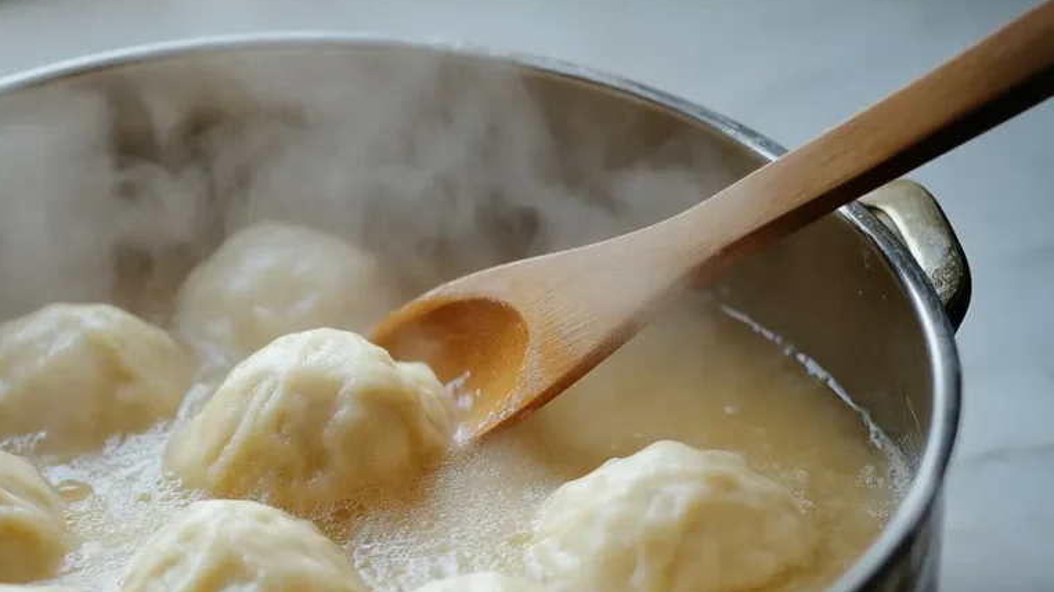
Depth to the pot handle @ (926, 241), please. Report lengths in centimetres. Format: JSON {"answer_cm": 45.3}
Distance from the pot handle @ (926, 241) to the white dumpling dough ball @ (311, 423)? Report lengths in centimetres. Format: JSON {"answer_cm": 13.4}
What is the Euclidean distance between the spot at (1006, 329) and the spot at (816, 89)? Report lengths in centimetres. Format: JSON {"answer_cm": 13.7}
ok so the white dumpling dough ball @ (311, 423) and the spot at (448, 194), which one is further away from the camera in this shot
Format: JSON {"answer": "spot at (448, 194)"}
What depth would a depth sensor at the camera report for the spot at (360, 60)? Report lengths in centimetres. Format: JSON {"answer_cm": 53.1}
